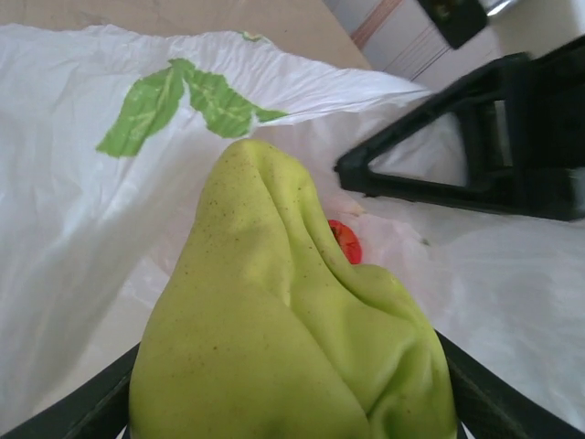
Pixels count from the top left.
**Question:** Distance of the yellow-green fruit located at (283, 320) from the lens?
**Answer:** Somewhere near 6.6 cm.

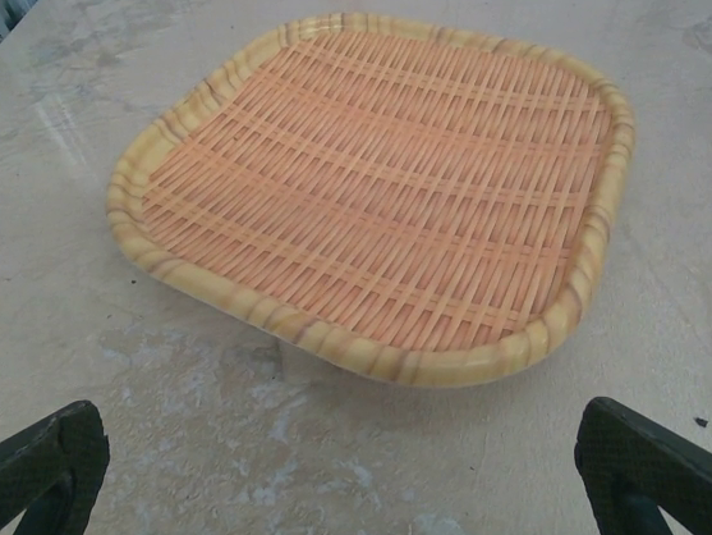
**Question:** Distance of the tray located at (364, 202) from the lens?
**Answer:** Somewhere near 21.4 cm.

